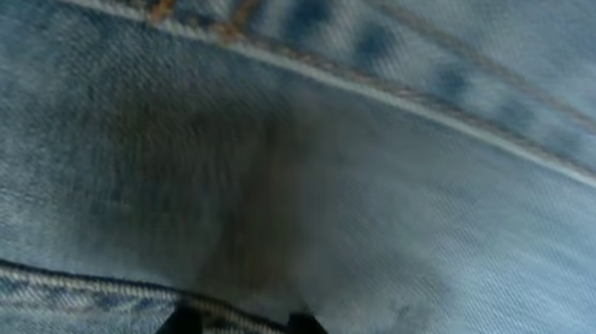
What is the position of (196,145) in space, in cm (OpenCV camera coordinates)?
(-1.9, -0.4, 8.6)

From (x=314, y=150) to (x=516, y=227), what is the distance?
1.79 inches

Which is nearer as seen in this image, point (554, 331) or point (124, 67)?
point (124, 67)

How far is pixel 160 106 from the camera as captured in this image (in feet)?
0.27

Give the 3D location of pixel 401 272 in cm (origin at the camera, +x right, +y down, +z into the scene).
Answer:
(2.2, 2.2, 10.3)

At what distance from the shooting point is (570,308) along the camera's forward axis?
0.11 m

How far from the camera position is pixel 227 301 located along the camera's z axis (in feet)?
0.34

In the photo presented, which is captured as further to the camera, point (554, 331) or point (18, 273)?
point (554, 331)

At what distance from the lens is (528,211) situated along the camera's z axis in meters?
0.10

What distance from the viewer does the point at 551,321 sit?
11.4 cm

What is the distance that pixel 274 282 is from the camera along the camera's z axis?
0.333 feet

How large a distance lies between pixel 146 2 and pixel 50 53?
0.74 inches

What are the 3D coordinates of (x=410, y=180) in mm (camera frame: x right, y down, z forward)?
(22, 3, 95)

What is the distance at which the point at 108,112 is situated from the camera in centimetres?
8.1

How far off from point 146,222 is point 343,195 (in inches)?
1.56

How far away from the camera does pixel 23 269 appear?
0.09m

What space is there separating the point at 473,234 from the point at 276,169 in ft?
0.14

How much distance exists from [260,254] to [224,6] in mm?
50

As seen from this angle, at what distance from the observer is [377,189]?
0.310 ft

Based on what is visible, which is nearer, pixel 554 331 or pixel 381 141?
pixel 381 141

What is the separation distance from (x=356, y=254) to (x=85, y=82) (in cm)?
6.3
